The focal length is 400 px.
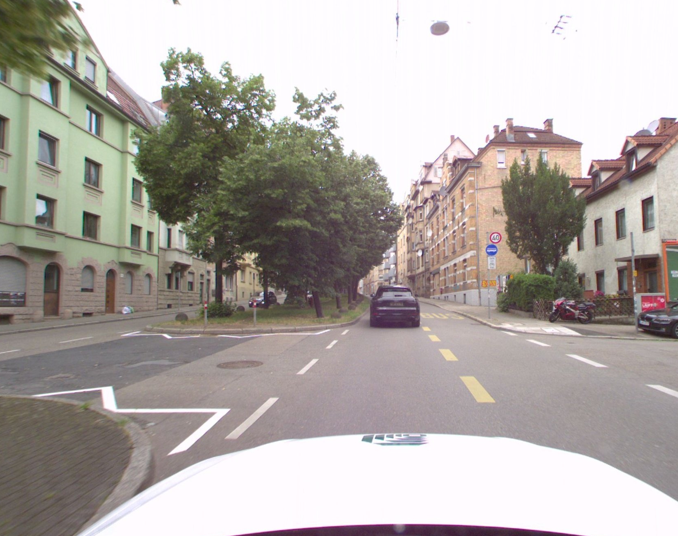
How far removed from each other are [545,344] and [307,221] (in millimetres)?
10779

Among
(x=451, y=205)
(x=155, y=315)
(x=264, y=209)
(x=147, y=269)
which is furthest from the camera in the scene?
(x=451, y=205)

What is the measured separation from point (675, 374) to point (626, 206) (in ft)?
53.8

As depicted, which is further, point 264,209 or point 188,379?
point 264,209

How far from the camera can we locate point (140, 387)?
257 inches

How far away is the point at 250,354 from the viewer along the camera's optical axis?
9297 mm

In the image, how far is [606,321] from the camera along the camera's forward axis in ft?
53.7

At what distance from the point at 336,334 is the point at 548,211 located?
13.5m

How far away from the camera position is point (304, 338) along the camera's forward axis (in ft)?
39.4

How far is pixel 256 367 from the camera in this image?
7.84m

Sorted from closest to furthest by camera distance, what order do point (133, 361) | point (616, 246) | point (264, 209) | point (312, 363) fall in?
point (312, 363)
point (133, 361)
point (264, 209)
point (616, 246)

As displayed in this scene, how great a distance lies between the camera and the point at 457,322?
58.4 ft

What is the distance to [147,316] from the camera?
27.5 metres

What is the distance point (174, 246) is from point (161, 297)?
13.5 ft

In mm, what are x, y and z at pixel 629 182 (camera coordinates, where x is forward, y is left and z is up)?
(18991, -15076, 4398)

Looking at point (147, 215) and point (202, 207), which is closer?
point (202, 207)

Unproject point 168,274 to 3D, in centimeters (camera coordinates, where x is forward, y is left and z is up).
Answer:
(3416, 1356, -55)

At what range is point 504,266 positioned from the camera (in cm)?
3191

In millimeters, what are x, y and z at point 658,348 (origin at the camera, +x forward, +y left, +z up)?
(9549, -8547, -2117)

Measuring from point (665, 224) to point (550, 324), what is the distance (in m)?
7.69

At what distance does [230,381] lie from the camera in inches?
263

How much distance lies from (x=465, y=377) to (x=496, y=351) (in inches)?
121

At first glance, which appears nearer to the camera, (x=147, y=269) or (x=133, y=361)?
(x=133, y=361)
